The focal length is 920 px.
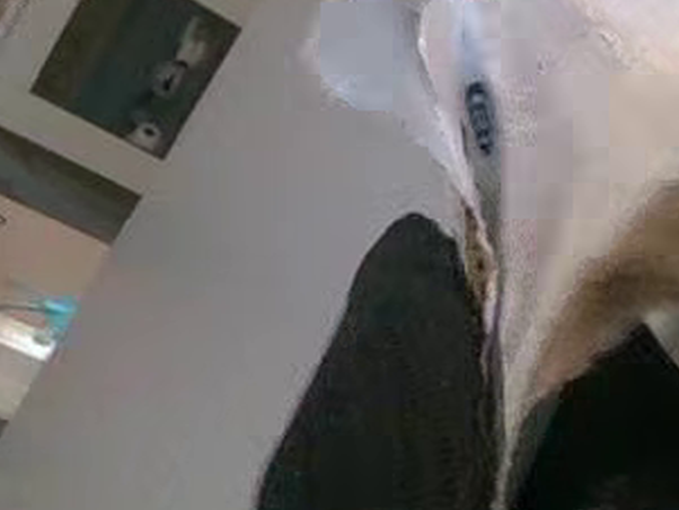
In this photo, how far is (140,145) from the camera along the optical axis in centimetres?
120.0

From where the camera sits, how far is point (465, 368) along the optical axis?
0.216ft

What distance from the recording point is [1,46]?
111.4 cm

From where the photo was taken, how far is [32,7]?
1.116 meters
